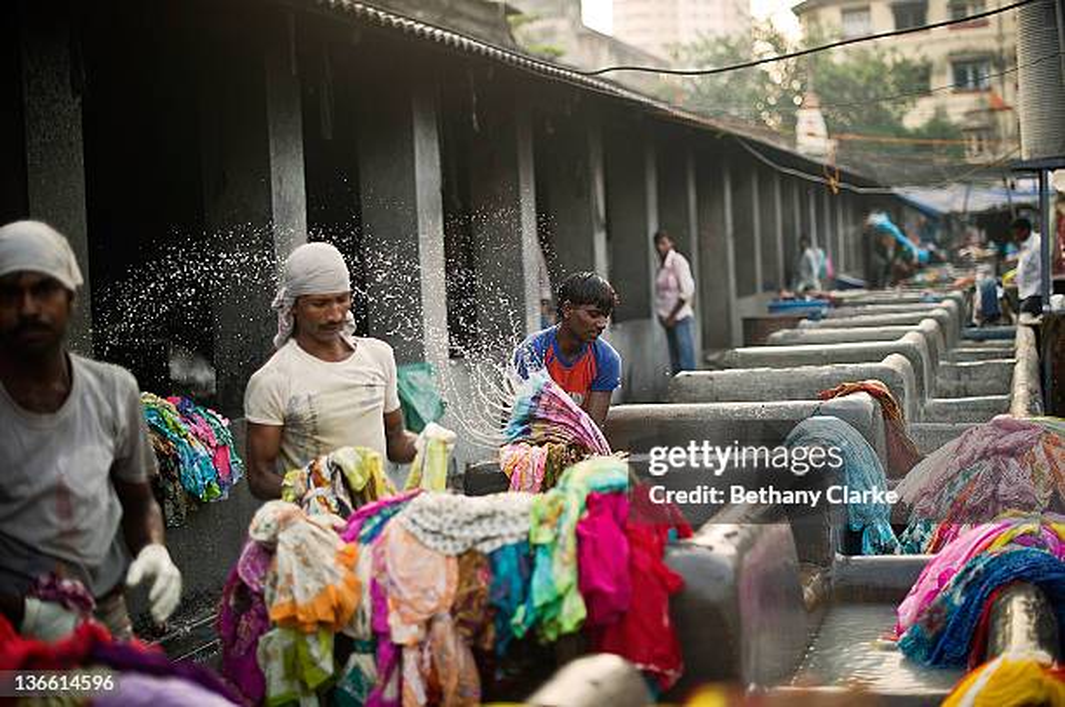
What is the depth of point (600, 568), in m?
4.30
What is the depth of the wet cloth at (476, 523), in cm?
444.5
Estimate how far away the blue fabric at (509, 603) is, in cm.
436.3
